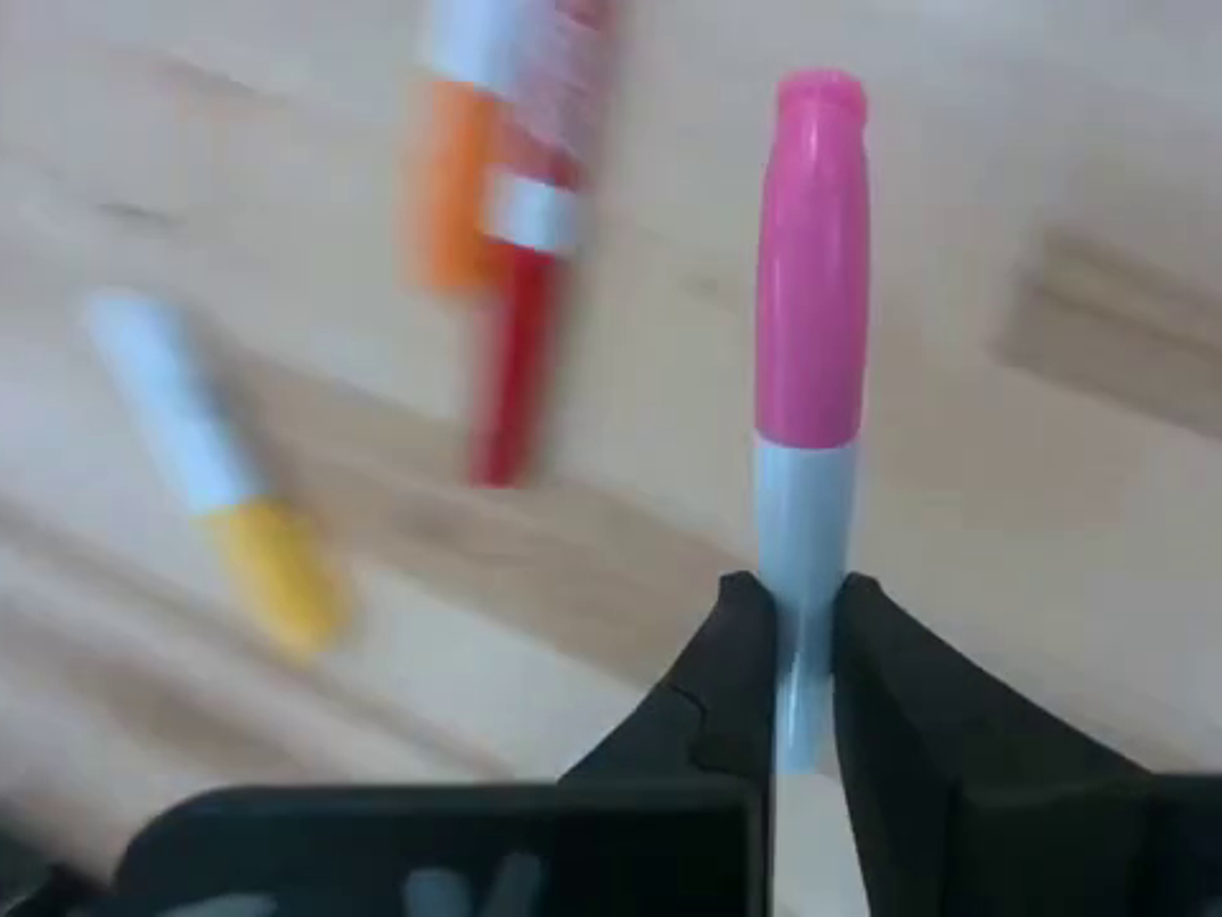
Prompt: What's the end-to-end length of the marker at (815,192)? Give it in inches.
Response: About 3.3 inches.

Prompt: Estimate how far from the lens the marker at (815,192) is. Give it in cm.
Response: I'd estimate 8.0 centimetres.

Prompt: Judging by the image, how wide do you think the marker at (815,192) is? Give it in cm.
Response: Approximately 1.1 centimetres.

